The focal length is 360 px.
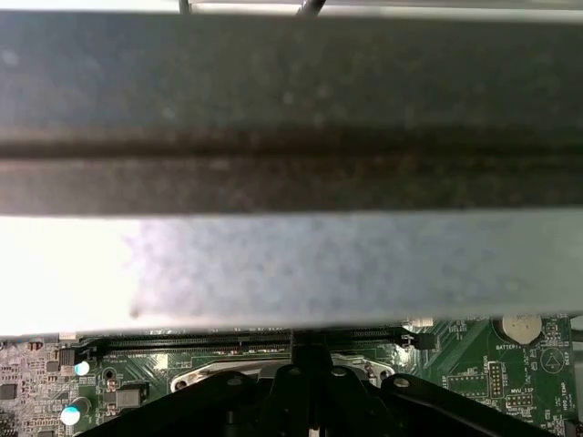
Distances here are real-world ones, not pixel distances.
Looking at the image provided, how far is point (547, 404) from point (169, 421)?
186mm

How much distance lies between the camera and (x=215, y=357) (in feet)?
0.548

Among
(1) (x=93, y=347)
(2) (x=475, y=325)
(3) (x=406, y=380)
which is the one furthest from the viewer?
(2) (x=475, y=325)

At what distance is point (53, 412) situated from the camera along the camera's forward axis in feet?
0.528

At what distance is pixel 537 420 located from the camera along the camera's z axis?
176 mm

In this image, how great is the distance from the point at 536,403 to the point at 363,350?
0.092 metres

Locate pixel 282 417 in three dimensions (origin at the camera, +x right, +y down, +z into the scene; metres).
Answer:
(-0.002, 0.047, 0.088)

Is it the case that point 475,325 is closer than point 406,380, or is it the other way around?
point 406,380

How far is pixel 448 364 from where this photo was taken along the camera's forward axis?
6.88 inches

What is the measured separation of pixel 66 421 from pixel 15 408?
28mm

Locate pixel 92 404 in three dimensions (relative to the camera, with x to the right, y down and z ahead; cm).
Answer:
(-9.0, 8.2, 16.2)

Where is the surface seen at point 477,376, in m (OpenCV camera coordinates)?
(0.092, 0.074, 0.175)

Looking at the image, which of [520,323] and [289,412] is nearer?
[289,412]

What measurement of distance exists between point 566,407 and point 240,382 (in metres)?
0.173

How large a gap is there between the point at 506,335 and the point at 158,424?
0.163 meters

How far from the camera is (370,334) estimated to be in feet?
0.547

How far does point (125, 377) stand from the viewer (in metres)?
0.164

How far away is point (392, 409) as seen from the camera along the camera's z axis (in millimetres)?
102

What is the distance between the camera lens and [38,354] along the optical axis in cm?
16.3

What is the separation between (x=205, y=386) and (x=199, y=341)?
0.062 meters

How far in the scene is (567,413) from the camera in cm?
17.7

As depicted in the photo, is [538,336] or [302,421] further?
[538,336]

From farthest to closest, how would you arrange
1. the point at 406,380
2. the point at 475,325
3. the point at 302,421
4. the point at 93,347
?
the point at 475,325, the point at 93,347, the point at 406,380, the point at 302,421
